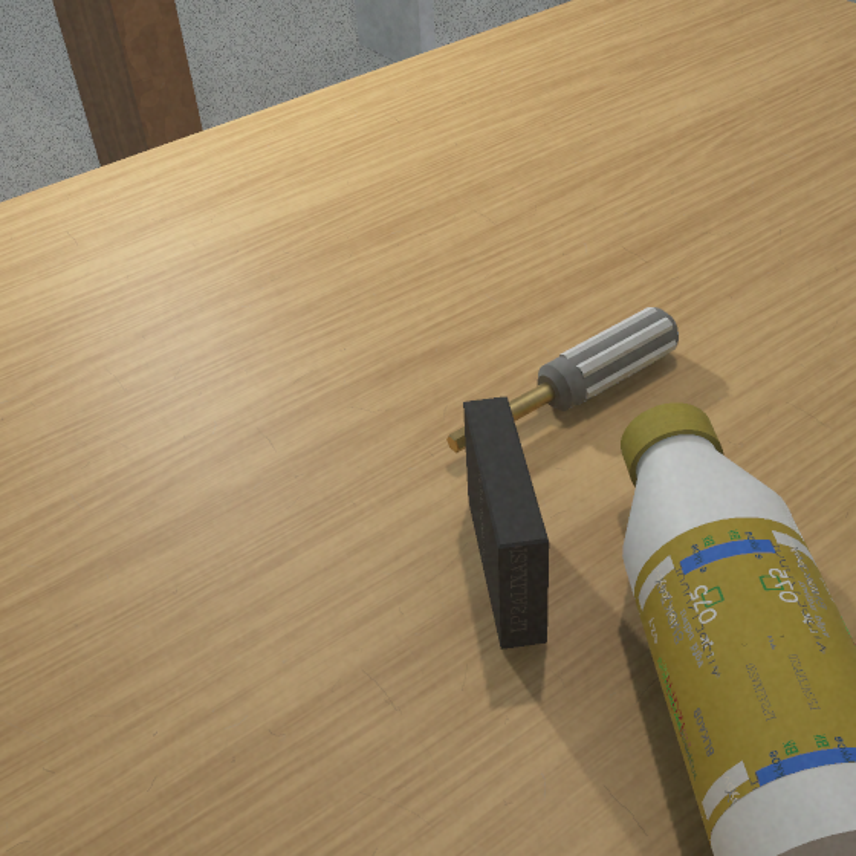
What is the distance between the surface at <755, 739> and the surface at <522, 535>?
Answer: about 8.1 cm
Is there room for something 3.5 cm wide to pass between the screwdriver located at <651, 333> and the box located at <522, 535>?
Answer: no
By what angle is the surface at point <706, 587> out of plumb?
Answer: about 60 deg
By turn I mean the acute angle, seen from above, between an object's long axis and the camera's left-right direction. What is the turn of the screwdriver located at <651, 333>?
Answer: about 36 deg
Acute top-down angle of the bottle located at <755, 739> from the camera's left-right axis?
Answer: about 85 deg
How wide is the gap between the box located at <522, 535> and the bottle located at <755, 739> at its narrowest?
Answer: about 2.4 cm
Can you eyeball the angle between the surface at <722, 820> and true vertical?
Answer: about 18 deg
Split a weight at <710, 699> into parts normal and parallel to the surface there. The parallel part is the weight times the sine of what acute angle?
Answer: about 51 deg
